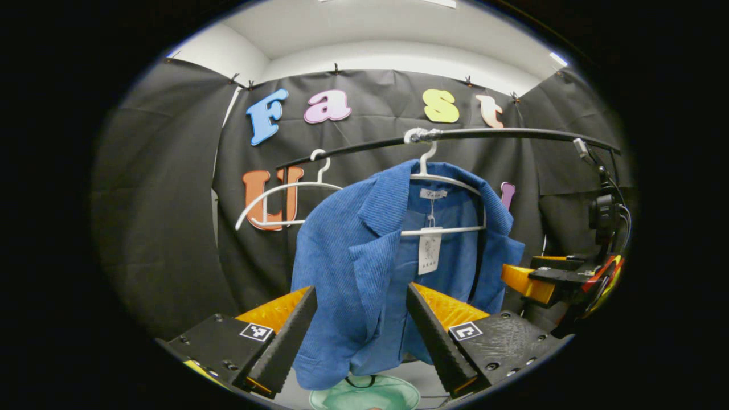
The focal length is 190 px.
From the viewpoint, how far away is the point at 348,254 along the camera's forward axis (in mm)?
238

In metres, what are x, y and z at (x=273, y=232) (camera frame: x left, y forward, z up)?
(0.369, 0.682, -0.112)

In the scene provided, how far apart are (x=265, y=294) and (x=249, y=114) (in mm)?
1045

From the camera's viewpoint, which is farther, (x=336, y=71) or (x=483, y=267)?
(x=336, y=71)

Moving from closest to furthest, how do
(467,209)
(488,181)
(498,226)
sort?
1. (498,226)
2. (467,209)
3. (488,181)

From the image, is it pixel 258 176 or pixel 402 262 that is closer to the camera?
pixel 402 262

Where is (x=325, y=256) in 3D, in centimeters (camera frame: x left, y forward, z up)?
(5.2, 24.1, -7.6)

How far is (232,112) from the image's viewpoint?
695 mm

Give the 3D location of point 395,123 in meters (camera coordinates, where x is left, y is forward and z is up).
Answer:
(-0.137, 0.683, 0.404)

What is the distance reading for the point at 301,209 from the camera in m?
0.697

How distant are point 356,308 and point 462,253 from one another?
191mm

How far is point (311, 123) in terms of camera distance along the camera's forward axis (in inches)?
27.96

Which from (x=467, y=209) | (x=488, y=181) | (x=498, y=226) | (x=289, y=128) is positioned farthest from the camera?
(x=289, y=128)

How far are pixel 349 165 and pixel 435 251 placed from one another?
536 millimetres

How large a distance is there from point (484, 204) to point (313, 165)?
2.107 ft

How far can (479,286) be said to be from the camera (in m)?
0.236

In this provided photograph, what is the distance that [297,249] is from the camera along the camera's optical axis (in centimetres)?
23.7

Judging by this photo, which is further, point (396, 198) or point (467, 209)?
point (467, 209)

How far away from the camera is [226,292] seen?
1.932 ft

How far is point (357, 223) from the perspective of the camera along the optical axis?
0.770ft

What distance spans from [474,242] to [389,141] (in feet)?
0.786

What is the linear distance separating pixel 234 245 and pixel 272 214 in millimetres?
282

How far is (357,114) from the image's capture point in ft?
2.300
